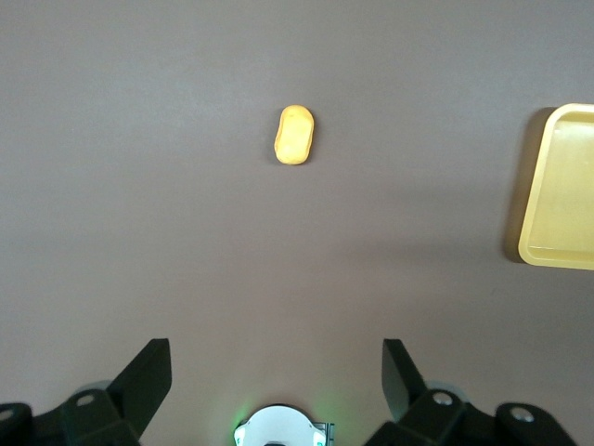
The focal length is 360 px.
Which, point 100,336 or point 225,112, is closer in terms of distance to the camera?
point 225,112

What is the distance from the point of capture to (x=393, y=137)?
1.972 feet

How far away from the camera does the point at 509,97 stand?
57.5cm

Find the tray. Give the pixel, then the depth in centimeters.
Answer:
[561, 185], 60.2 centimeters

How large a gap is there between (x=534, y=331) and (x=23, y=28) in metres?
1.04

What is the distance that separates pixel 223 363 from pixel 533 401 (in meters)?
0.61

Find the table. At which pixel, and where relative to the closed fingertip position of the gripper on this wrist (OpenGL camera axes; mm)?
(276,357), offset (-37, -195, -546)

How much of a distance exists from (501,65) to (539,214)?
0.843 feet

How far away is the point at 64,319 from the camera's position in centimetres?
72.4

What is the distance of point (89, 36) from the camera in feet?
1.95

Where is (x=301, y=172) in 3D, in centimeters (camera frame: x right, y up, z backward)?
(0.2, 9.4, -62.4)

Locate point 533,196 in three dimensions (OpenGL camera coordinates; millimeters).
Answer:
(389, 51, -595)

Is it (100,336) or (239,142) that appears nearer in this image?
(239,142)

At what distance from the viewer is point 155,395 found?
137 millimetres

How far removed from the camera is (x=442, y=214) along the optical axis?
2.051 ft

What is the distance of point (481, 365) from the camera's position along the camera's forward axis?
68.5 cm

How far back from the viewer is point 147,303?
0.70m

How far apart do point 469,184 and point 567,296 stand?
281 millimetres

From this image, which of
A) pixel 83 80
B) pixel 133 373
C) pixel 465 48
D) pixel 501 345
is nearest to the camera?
pixel 133 373
